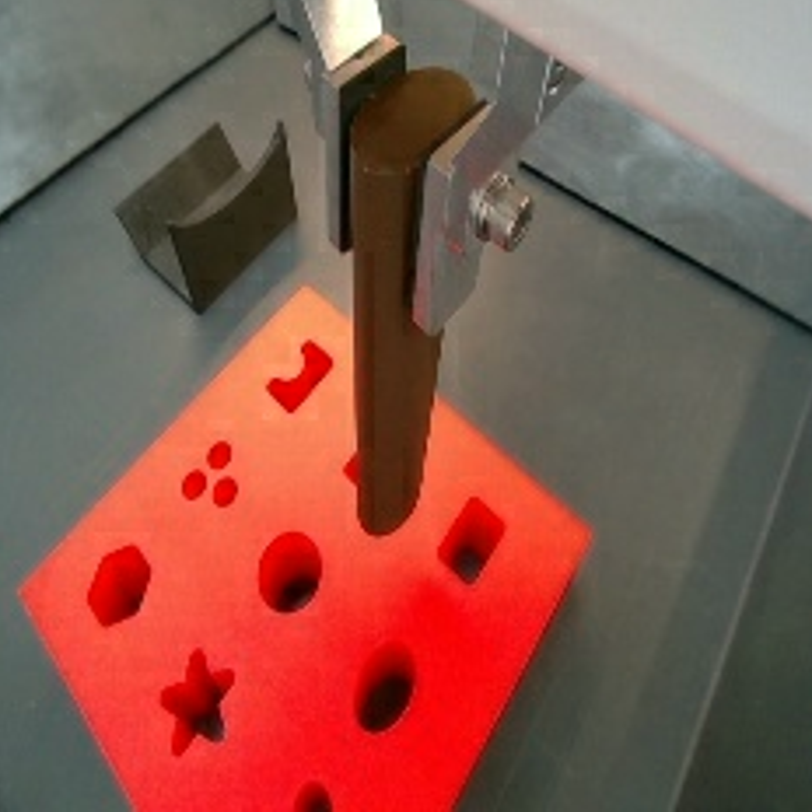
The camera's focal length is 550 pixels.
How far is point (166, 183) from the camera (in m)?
0.499
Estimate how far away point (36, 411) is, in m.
0.426
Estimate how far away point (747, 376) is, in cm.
40.1
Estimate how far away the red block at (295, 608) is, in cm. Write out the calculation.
True size ≈ 22.8 cm
Opposite edges: (134, 468), (472, 762)
Size in the image = √((472 - 134)² + (762 - 468)²) = 448 px
Depth = focal length × true size / size in the image = 550 × 22.8 / 448 = 28.0 cm
